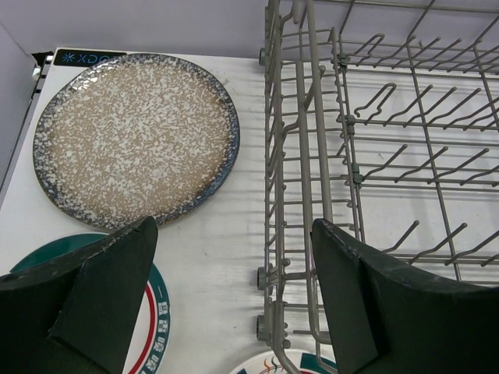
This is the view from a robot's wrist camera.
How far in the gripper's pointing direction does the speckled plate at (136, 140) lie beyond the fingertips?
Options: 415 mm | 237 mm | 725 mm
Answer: 237 mm
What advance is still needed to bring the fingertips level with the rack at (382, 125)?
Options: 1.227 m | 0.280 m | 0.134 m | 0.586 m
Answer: 0.280 m
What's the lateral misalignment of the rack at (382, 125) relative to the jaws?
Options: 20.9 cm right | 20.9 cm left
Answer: 20.9 cm right
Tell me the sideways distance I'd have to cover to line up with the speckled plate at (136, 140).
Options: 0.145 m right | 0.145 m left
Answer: 0.145 m left
